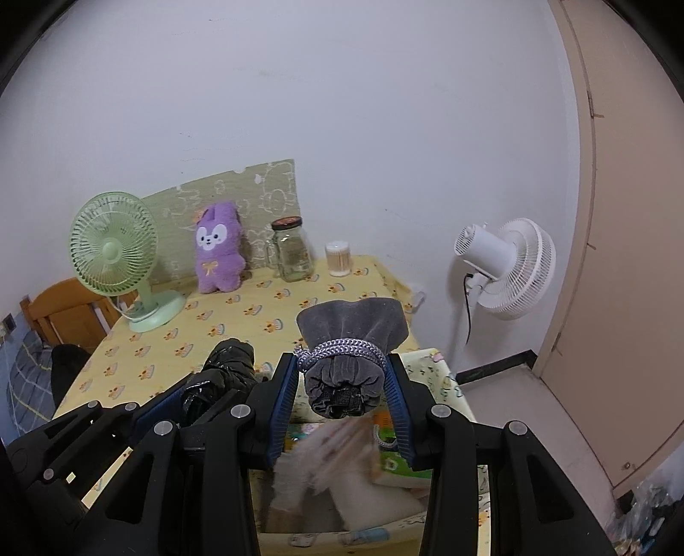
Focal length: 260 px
What's the depth to the white floor fan near column 508, row 267 in cm?
Answer:
57.7 cm.
Of the two, the grey velvet drawstring pouch near column 348, row 342 and the open fabric storage box near column 435, row 368, which one is farther back?
Answer:
The open fabric storage box.
Give the 3D distance separating the white floor fan near column 508, row 267 and the grey velvet drawstring pouch near column 348, row 342. Give it in cm.
Answer:
64.4 cm.
Which is the far one, the surface at column 273, row 95 or the surface at column 225, row 393?
Answer:
The surface at column 273, row 95.
whats closer to the camera the surface at column 334, row 338 or the surface at column 257, row 174
Answer:
The surface at column 334, row 338.
Depth order question: does the surface at column 304, row 261 come after the surface at column 548, row 231 going away from the camera? Return a boolean.
Answer:
False
